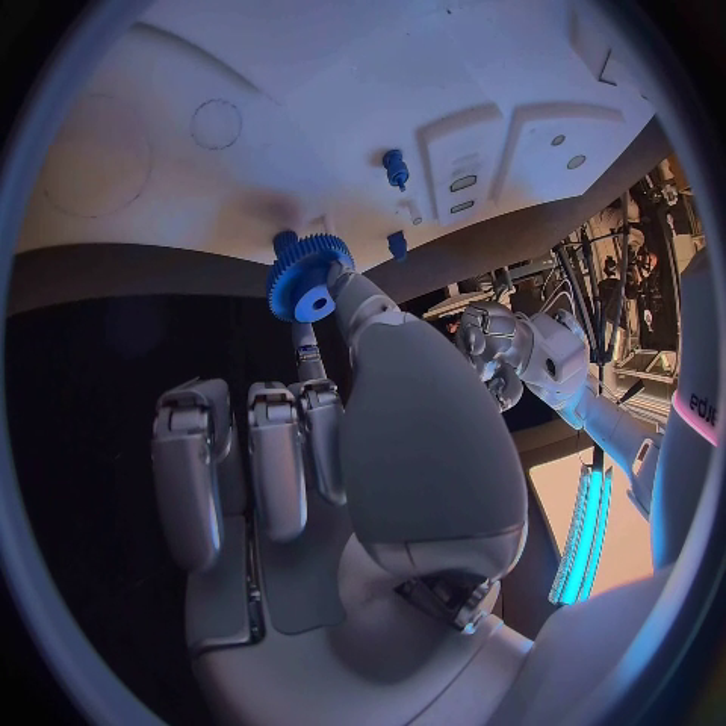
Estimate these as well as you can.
closer to camera (the spot at x=418, y=188 vs the spot at x=434, y=210) ... spot at x=418, y=188
the spot at x=377, y=262 vs the spot at x=230, y=158 depth delta (millimetres) ... 201
the spot at x=460, y=218 depth from viewpoint (millimetres) ... 185
the spot at x=516, y=195 depth (millimetres) ... 150
camera depth of the spot at x=436, y=198 (millimetres) ... 147
